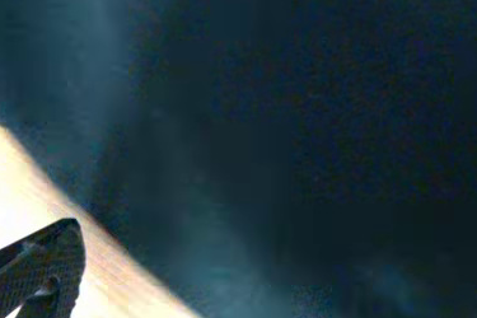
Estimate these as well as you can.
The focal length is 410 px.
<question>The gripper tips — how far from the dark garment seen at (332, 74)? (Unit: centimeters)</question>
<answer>5.3 cm</answer>
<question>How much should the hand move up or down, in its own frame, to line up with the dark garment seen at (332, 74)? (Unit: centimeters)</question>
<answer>2.9 cm up</answer>
